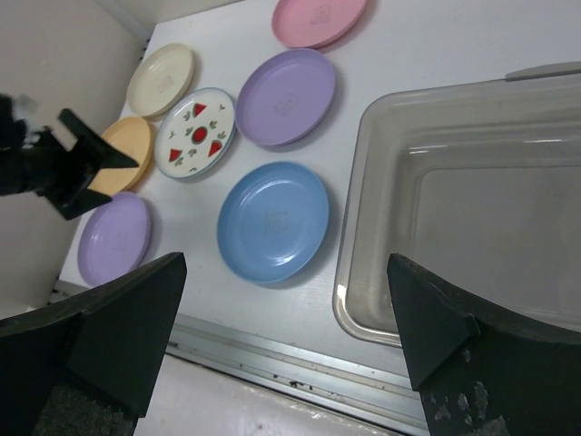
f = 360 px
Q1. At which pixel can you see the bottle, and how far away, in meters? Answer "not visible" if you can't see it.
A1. not visible

Q2. Between the point at column 541, row 336 and the point at column 387, row 213, which is nearer the lens?
A2. the point at column 541, row 336

Q3. Let me know the depth of the plates at column 272, row 221. Answer "not visible" if you can't see it.
A3. 0.574 m

Q4. Give the pixel coordinates of the bin. Answer "not visible" if you can't see it.
A4. column 381, row 182

Q5. please estimate depth for the point at column 199, row 150
A5. 0.709 m

